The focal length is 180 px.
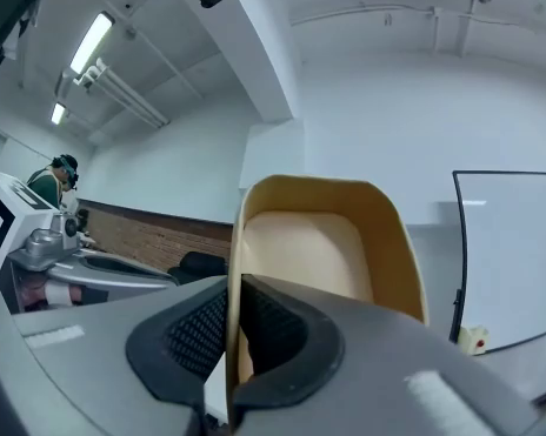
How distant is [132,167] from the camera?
2033 millimetres

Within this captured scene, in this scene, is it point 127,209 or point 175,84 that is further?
point 127,209

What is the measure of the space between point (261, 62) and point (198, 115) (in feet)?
4.753

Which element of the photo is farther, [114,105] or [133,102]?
[114,105]

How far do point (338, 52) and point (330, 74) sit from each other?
1.084 ft

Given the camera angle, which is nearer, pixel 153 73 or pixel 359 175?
pixel 359 175

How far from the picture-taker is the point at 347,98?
1.142 metres

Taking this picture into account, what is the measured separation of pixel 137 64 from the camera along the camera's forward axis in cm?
129.3

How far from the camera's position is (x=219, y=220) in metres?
1.302

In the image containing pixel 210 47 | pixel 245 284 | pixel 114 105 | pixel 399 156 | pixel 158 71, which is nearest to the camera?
pixel 245 284

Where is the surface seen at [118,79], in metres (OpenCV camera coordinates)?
(-1.778, -1.605, 1.192)

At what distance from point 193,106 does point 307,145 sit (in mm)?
1784

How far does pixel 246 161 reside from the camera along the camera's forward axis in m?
1.101

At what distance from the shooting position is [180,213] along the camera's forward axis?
1459 millimetres

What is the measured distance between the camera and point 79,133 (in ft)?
8.196

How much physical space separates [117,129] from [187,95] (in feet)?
7.161

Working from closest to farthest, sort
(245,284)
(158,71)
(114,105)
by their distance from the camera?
(245,284)
(158,71)
(114,105)

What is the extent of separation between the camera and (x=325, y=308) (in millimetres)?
74

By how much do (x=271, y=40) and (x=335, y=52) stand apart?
1.002m

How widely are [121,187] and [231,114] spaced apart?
1.968 m

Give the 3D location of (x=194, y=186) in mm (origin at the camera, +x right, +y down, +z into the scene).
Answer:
(-702, -277, 1479)

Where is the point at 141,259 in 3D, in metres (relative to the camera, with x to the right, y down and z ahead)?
(-1.451, 0.525, 1.687)

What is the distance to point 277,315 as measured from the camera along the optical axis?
85 mm
